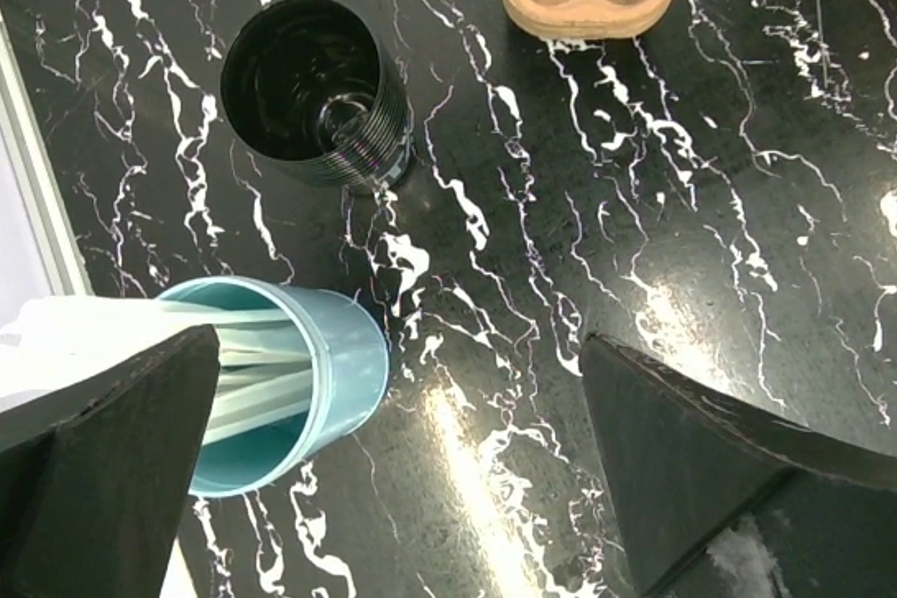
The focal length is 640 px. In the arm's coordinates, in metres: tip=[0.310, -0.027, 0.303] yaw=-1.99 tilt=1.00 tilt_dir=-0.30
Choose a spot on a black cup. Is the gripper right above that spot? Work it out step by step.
Black cup: at (314, 101)
Spot straight below the gripper: (480, 344)
Error right in the image ≈ -0.100 m
Error up in the image ≈ 0.153 m
Image right, in the arm's axes = (cos(yaw), sin(yaw)) = (cos(-1.99), sin(-1.99)) = (-0.407, -0.913)
Image up, in the arm's axes = (-sin(yaw), cos(yaw)) = (0.913, -0.407)
Move = error right × image right + error up × image up = -0.100 × (-0.407, -0.913) + 0.153 × (0.913, -0.407) = (0.180, 0.029) m
Goal = tip + move = (0.310, -0.027) + (0.180, 0.029) = (0.490, 0.002) m
Length of the move = √(0.180² + 0.029²) = 0.182 m
Lined up (within 0.02 m)? 0.182 ≥ 0.02, so no
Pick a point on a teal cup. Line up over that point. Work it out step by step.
Teal cup: at (344, 339)
Spot straight below the gripper: (480, 344)
Error right in the image ≈ -0.069 m
Error up in the image ≈ 0.002 m
Image right, in the arm's axes = (cos(yaw), sin(yaw)) = (cos(-1.99), sin(-1.99)) = (-0.407, -0.913)
Image up, in the arm's axes = (-sin(yaw), cos(yaw)) = (0.913, -0.407)
Move = error right × image right + error up × image up = -0.069 × (-0.407, -0.913) + 0.002 × (0.913, -0.407) = (0.030, 0.062) m
Goal = tip + move = (0.310, -0.027) + (0.030, 0.062) = (0.340, 0.035) m
Length of the move = √(0.030² + 0.062²) = 0.069 m
Lined up before moving (within 0.02 m)? 0.069 ≥ 0.02, so no
